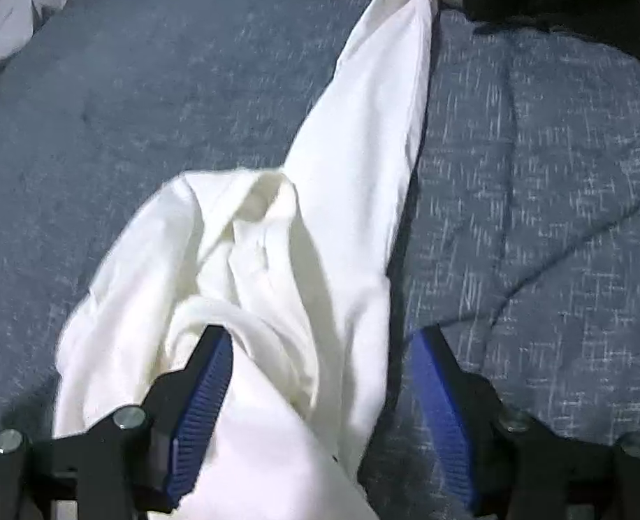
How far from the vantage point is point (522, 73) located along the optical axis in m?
0.294

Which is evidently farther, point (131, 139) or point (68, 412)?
point (131, 139)

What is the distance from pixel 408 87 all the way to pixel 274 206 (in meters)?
0.134

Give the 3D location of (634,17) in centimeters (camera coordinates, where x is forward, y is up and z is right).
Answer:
(24.4, 19.7, 26.6)

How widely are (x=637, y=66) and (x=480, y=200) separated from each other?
20.1 cm

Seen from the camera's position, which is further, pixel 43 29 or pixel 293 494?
pixel 43 29

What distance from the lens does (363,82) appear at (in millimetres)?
319

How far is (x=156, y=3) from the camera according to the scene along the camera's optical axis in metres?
0.618

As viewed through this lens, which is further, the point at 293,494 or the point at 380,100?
the point at 380,100

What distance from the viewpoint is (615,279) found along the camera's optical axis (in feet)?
0.675

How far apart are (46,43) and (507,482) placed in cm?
110.9

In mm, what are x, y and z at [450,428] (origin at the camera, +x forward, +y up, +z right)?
(85, -37, 28)

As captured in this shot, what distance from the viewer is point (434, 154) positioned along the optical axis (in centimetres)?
28.6

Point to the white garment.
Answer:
[253,306]

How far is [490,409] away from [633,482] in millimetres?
36

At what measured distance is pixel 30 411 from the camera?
0.298 metres

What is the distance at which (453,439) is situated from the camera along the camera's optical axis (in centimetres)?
8.3

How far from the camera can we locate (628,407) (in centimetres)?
17.5
